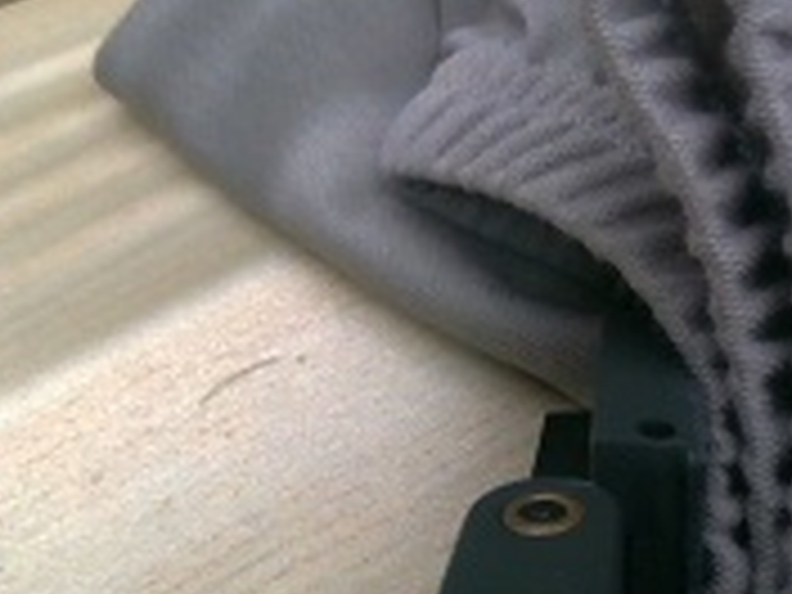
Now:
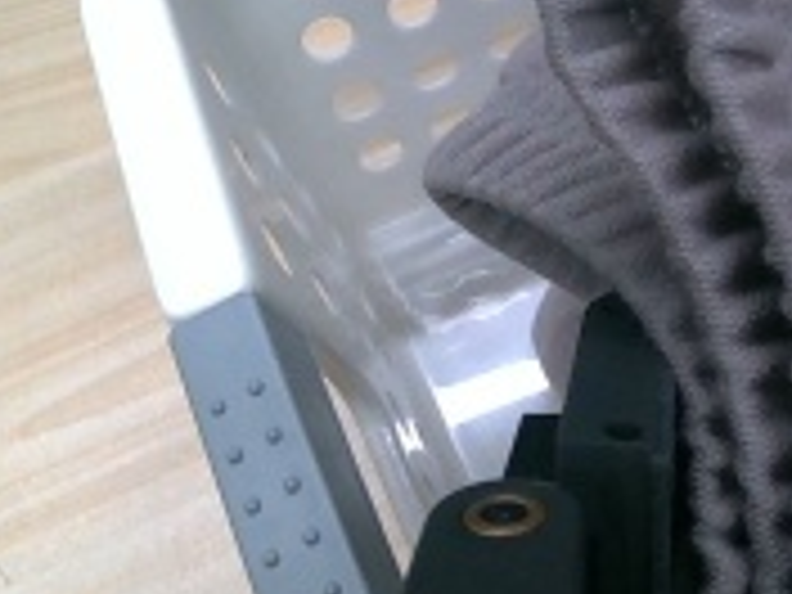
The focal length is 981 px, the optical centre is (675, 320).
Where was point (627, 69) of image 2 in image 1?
moved
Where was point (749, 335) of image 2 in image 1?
moved
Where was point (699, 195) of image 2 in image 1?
moved
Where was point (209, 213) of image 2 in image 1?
out of view
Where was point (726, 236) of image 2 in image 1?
moved
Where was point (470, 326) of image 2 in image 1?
out of view
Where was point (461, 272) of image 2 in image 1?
out of view
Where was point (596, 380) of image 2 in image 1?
on the gripper
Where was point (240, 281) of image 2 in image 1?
out of view
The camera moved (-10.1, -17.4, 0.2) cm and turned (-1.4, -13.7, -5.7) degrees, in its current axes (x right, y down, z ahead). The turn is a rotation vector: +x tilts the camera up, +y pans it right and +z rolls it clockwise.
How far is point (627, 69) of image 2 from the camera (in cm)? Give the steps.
In image 1: it moved, so can't triangulate
Estimated depth ≈ 8.7 cm
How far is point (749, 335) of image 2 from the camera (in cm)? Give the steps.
In image 1: it moved, so can't triangulate
Estimated depth ≈ 8.3 cm
